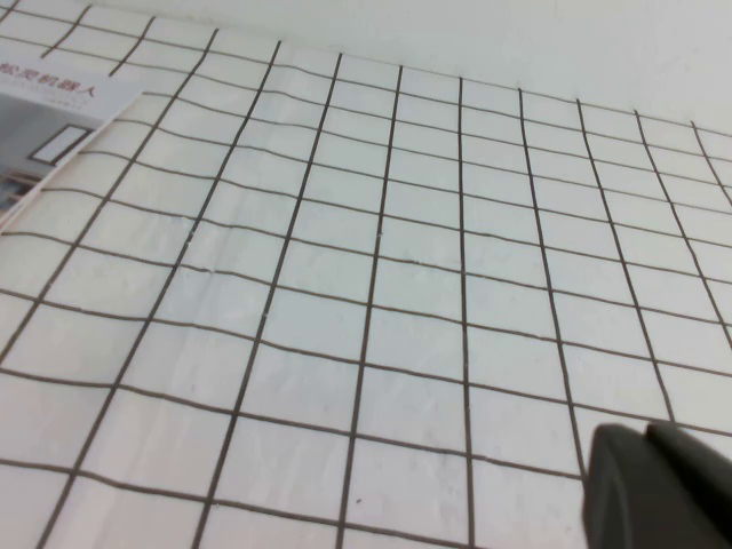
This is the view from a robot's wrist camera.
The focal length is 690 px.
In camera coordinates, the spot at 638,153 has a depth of 52.1 centimetres.
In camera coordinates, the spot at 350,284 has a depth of 35.4 centimetres.
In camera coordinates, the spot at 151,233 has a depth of 35.5 centimetres.
